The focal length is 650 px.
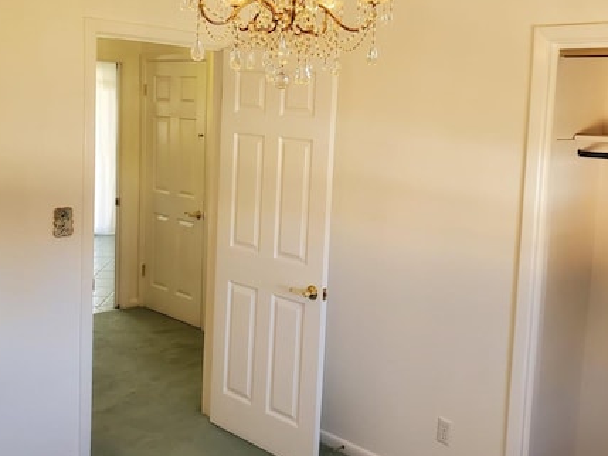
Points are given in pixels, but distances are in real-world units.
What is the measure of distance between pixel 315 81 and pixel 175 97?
2.25m

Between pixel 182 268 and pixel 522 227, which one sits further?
pixel 182 268

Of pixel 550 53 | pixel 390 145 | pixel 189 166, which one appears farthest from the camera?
pixel 189 166

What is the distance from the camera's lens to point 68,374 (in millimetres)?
3028

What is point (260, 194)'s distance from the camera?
10.7 feet

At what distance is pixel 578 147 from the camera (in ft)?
9.51

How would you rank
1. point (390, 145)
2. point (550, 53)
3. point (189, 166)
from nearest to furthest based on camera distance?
point (550, 53), point (390, 145), point (189, 166)

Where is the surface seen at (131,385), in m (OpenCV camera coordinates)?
(-1.05, 0.96, 4.04)

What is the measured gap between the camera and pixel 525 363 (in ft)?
9.00

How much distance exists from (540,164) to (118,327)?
11.5ft

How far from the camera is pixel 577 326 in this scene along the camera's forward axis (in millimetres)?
3144

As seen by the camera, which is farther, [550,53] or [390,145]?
[390,145]

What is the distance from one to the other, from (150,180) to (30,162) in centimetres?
256

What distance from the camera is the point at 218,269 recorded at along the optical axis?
3500 millimetres

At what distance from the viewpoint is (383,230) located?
3093 mm

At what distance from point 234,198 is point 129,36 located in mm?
947

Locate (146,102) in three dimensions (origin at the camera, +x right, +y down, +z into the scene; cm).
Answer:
(-126, -101, 518)

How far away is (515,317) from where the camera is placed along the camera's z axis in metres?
2.74

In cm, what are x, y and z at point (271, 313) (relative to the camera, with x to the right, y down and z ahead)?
(-16, 42, 329)

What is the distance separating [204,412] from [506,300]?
6.07 ft

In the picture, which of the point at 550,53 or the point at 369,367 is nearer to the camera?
the point at 550,53

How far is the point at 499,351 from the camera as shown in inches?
111

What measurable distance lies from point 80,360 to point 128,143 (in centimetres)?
258
